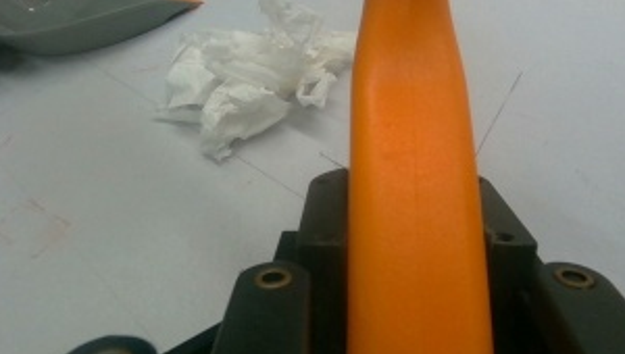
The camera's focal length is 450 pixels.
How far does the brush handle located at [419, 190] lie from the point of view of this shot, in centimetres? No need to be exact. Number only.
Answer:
8
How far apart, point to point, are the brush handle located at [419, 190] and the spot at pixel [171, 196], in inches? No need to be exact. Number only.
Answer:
8
